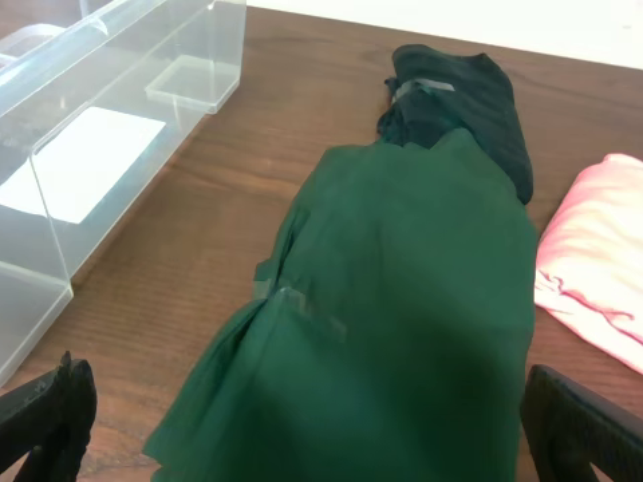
Q1. Can you estimate how far the surface at x=3, y=256 is from the surface at x=552, y=364?
A1. 11.4 inches.

Q2. Can you estimate how far the surface at x=612, y=107 is from the surface at x=259, y=430?
A2. 19.4 inches.

Q3. Can you estimate how far the surface at x=225, y=127 is from the surface at x=553, y=131?
A3. 12.2 inches.

Q4. What depth would a depth sensor at the camera report for the surface at x=259, y=430?
A4. 7.0 inches.

Q5. Range to the surface at x=553, y=131?
A5. 16.6 inches.

Q6. At what distance from the camera does the surface at x=552, y=364 appear?
A6. 10.0 inches.

Q7. Which one is more in the foreground, the surface at x=225, y=127 or the surface at x=3, y=260?
A7. The surface at x=3, y=260.

Q8. Can you tell how far the surface at x=612, y=107 is from the camera?
A8. 18.4 inches.

